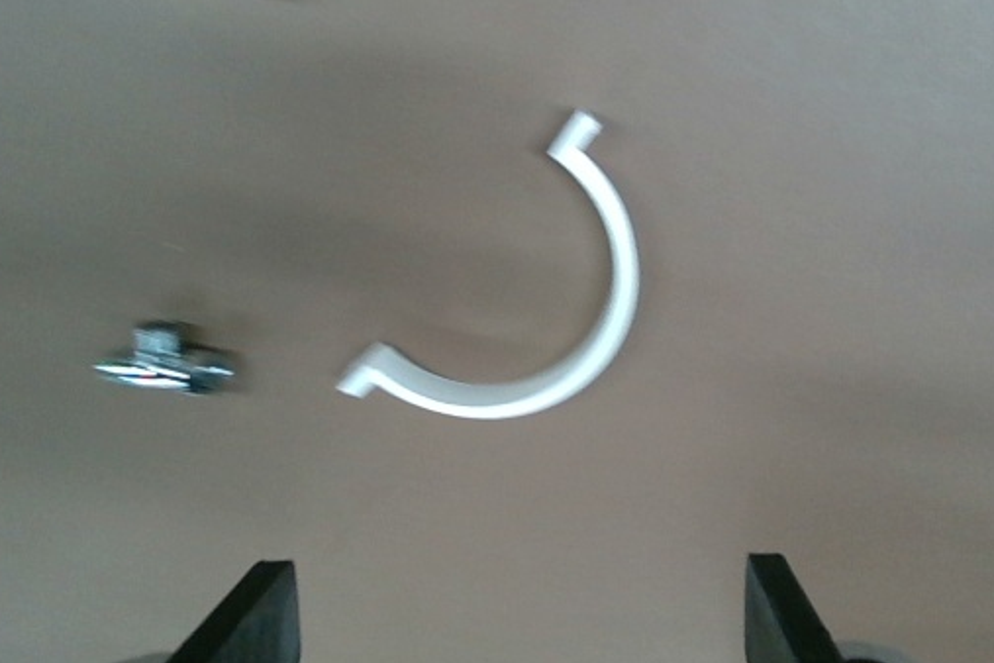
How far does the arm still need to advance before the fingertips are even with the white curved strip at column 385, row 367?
Looks like 24.5 centimeters.

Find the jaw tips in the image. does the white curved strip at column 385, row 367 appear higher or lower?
The white curved strip at column 385, row 367 is higher in the image.

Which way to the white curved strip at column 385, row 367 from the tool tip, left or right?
For the white curved strip at column 385, row 367, it's left.

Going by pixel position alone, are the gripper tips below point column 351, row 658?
No.

